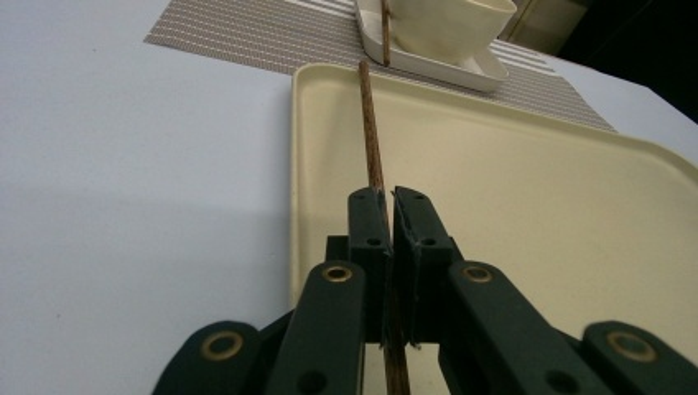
(1) Any idea how far the point at (544,280) is from the point at (237,78), in inches?
Solution: ~8.5 in
(2) So how far is the point at (144,134) from the point at (445,329), in inches?
Solution: ~6.4 in
(3) Checking: how far is the point at (237,78) from my camera right now, in inches?
Solution: ~9.1 in
(4) the point at (144,134) further from lens than the point at (445,329)
Solution: yes
(5) Distance, the point at (147,73) to the point at (18,282), in inches?
Solution: ~5.4 in
(6) The point at (147,73) or the point at (119,331): which one is farther away from the camera?
Solution: the point at (147,73)
